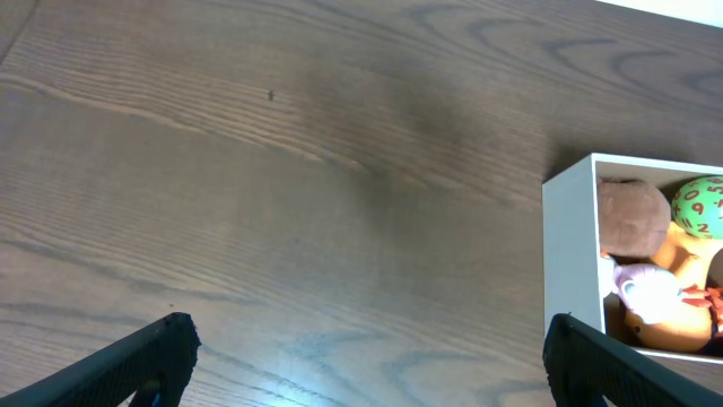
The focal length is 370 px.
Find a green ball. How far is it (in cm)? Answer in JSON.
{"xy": [699, 209], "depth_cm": 36.5}
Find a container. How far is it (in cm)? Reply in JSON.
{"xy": [569, 244], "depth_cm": 38.3}
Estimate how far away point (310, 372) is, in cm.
40.1
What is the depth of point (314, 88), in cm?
49.0
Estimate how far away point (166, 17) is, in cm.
51.3
